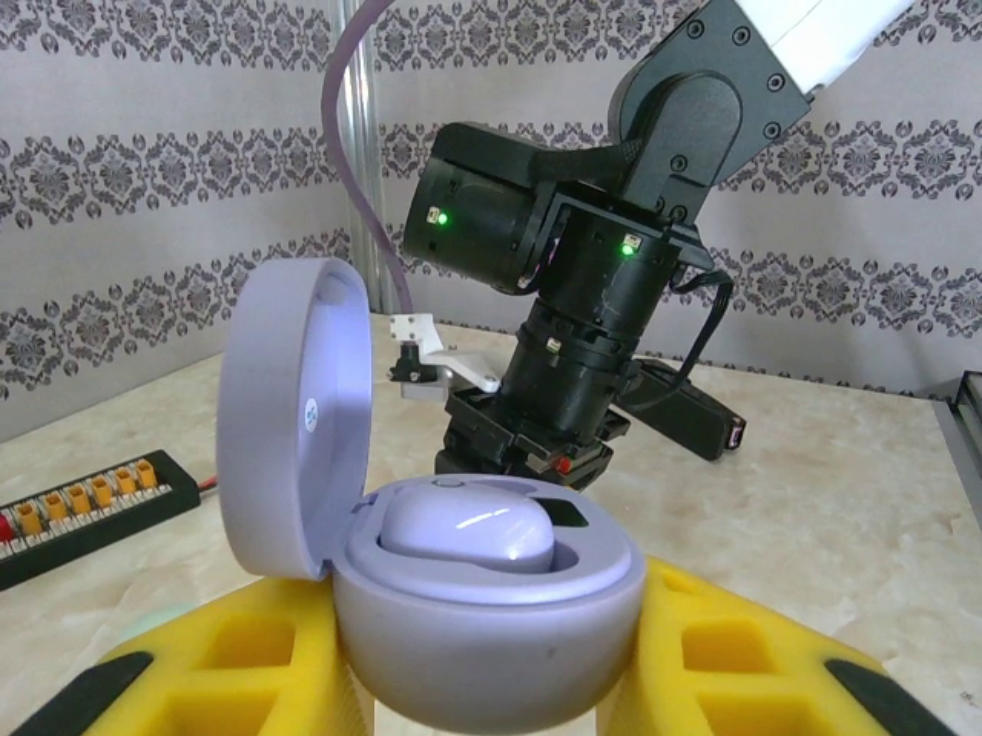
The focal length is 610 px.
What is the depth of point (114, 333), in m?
0.578
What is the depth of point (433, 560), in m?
0.066
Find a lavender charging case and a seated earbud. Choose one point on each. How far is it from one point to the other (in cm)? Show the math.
Lavender charging case: pixel (468, 647), depth ~ 5.9 cm
Seated earbud: pixel (493, 528), depth ~ 6.9 cm
Offset across the image ~ 1.0 cm
Depth offset = 6.9 - 5.9 = 1.0 cm
Straight-line distance = sqrt(offset across the image**2 + depth offset**2) = sqrt(1.0**2 + 1.0**2) = 1.4 cm
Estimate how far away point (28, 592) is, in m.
0.343
